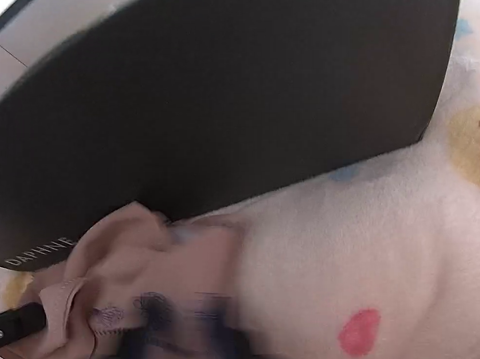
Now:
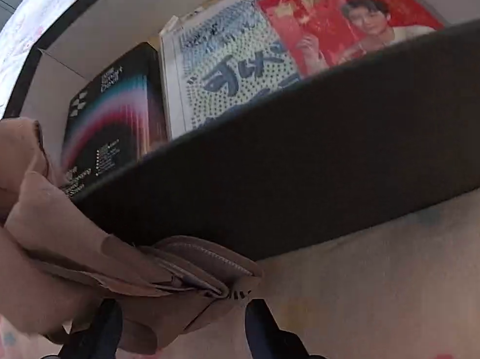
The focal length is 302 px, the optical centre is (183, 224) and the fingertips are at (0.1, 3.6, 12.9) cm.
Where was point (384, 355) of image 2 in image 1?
[299, 314]
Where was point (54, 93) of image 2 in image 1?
out of view
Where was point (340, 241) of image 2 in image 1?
[245, 203]
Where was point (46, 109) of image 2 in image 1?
out of view
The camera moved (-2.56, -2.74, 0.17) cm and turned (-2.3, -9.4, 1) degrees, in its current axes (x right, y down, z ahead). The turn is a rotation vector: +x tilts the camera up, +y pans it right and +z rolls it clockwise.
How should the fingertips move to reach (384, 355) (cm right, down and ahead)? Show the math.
In image 1: (299, 314)
Lens distortion: too large to triangulate
Estimated depth ~ 11.4 cm
Right of the camera ~ 9.9 cm
Down from the camera ~ 6.5 cm
Offset = (right, down, depth) - fingertips = (9.9, 6.5, 11.4) - (0.1, 3.6, 12.9) = (9.8, 2.9, -1.5) cm
Between the fingers? no
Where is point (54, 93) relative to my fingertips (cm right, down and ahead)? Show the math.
In image 1: out of view, so can't triangulate
Estimated depth ~ 24.0 cm
Right of the camera ~ -11.8 cm
Down from the camera ~ -12.0 cm
Offset = (right, down, depth) - fingertips = (-11.8, -12.0, 24.0) - (0.1, 3.6, 12.9) = (-11.9, -15.6, 11.1) cm
Between the fingers? no
